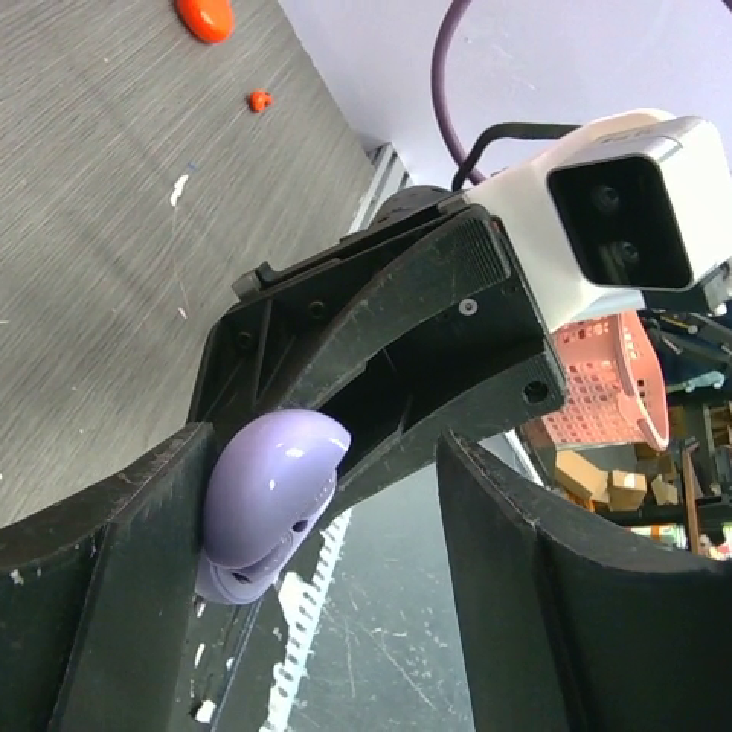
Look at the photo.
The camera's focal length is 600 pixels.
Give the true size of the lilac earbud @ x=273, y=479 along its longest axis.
5.0 cm.
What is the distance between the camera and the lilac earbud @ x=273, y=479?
12.9 cm.
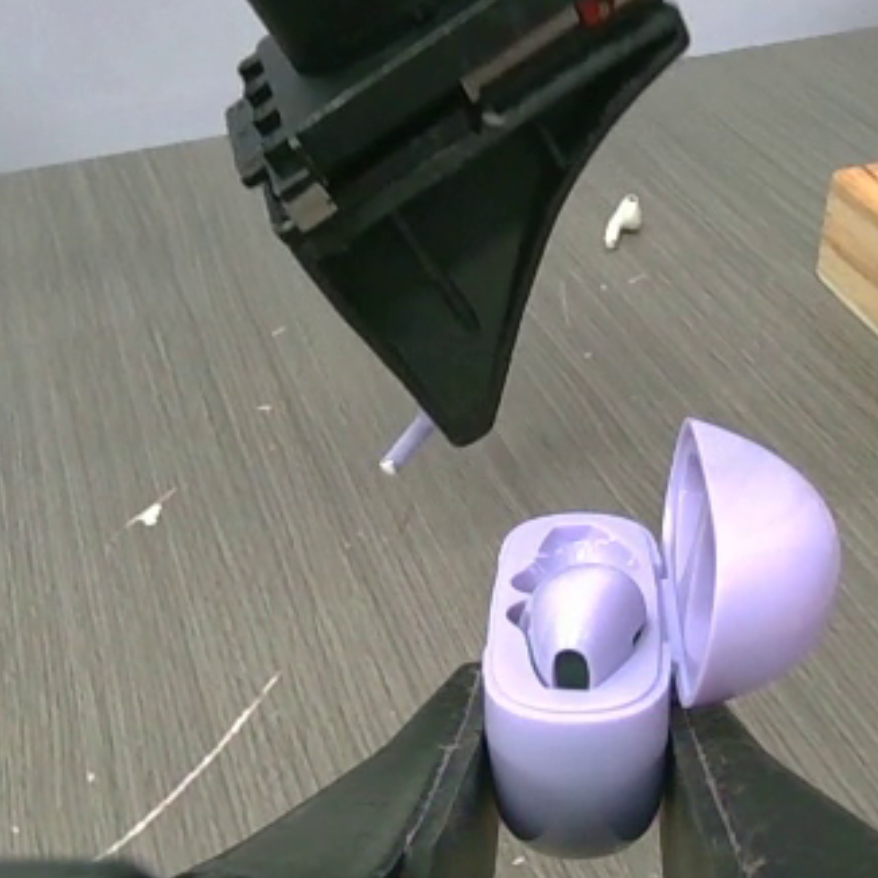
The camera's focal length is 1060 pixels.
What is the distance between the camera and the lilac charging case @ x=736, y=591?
10.4 cm.
